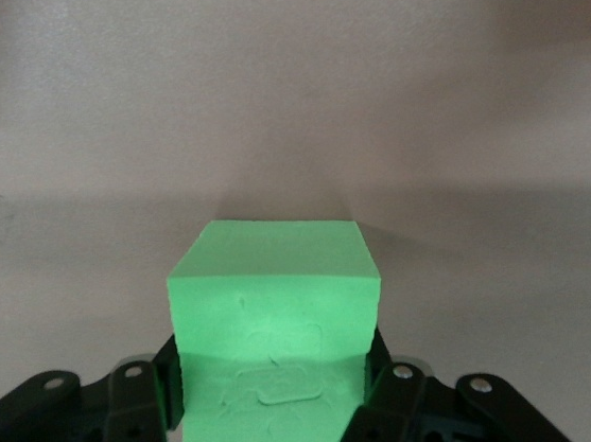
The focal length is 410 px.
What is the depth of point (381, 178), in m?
0.171
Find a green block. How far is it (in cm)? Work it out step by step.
Pixel: (275, 298)
Edge pixels: (175, 331), (372, 331)
Apparent size = 372 - 175 = 197 px
True size: about 5.7 cm
Depth = focal length * true size / apparent size = 410 * 5.7 / 197 = 11.9 cm
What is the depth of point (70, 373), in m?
0.112
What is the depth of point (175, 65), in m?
0.164
